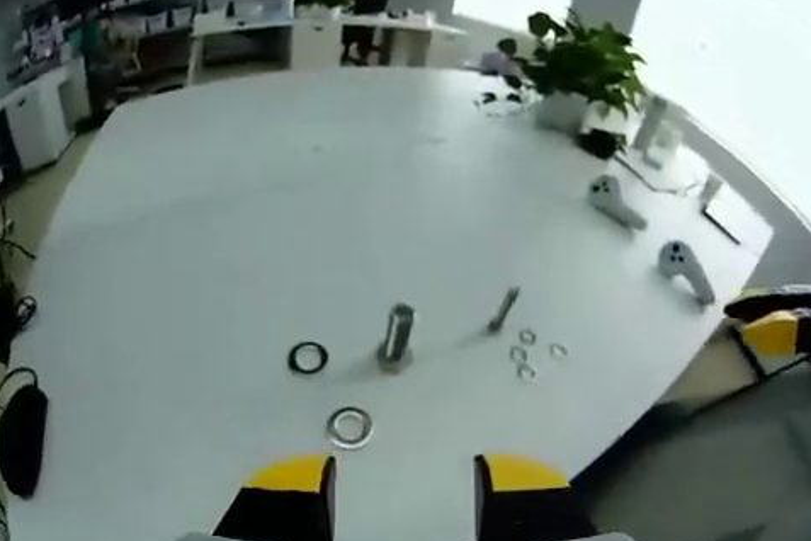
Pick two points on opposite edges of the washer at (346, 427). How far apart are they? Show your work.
Real size ≈ 3.7 cm
Opposite edges: (327, 427), (373, 427)
Size in pixels = 373 − 327 = 46 px
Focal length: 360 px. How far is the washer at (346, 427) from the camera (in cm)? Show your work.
Depth = focal length × real size ÷ size in pixels = 360 × 3.7 ÷ 46 = 29.0 cm
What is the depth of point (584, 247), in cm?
48.7
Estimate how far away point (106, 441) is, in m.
0.214
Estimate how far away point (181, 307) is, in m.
0.319
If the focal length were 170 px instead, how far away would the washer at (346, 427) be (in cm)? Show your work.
Depth = focal length × real size ÷ size in pixels = 170 × 3.7 ÷ 46 = 13.7 cm
